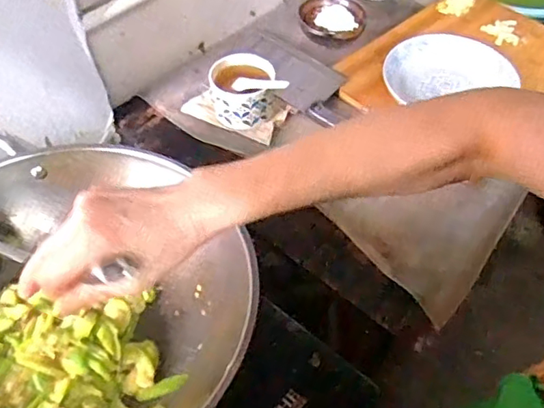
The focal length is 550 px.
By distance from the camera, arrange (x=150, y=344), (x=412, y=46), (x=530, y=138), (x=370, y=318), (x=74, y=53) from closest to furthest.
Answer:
(x=530, y=138) → (x=150, y=344) → (x=370, y=318) → (x=74, y=53) → (x=412, y=46)

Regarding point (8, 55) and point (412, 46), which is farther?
point (412, 46)

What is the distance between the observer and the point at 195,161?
74.6cm

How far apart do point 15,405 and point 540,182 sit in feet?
1.550

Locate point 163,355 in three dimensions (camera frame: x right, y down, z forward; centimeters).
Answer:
(-10.6, 15.0, 56.3)

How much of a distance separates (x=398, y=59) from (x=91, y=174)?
473 millimetres

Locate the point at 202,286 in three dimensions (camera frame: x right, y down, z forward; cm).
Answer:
(-7.1, 8.5, 58.1)

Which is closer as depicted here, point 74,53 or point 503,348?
point 503,348

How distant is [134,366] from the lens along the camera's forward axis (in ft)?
1.763

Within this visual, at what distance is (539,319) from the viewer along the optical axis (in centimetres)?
56.8

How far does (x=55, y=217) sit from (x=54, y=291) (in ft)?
0.850

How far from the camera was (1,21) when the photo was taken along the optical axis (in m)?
0.595

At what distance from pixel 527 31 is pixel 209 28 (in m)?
0.536

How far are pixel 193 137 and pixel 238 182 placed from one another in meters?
0.396

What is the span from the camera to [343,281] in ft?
2.064

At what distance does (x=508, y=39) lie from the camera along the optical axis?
2.880 feet

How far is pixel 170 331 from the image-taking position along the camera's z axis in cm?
57.5

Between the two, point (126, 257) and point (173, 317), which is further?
point (173, 317)

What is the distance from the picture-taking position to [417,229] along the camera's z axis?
2.158ft

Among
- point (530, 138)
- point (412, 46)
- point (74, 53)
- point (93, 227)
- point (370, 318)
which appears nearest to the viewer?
point (530, 138)

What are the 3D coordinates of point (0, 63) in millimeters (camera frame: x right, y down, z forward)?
(-300, -157, 620)

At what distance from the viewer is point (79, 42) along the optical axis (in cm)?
67.5

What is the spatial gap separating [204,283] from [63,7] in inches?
14.04
